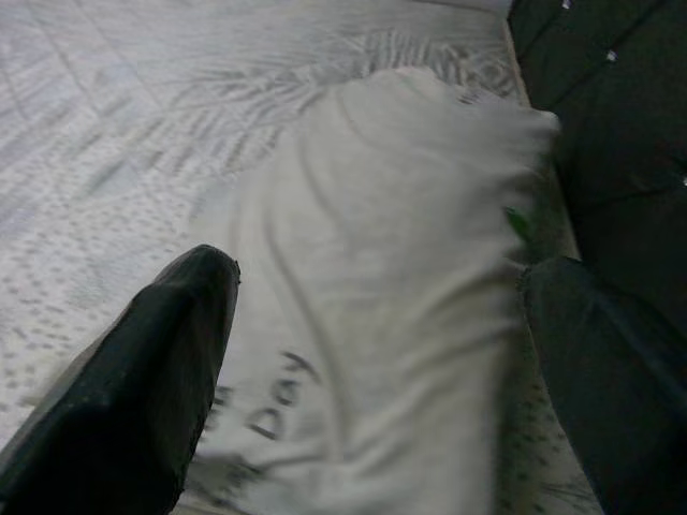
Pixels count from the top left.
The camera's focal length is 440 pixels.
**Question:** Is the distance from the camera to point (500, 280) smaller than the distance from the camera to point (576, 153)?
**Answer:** yes

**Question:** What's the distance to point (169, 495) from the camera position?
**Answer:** 7.1 cm, roughly.

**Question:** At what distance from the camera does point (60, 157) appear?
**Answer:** 62.9 cm, roughly.

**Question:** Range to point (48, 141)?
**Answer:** About 65.0 cm from the camera.

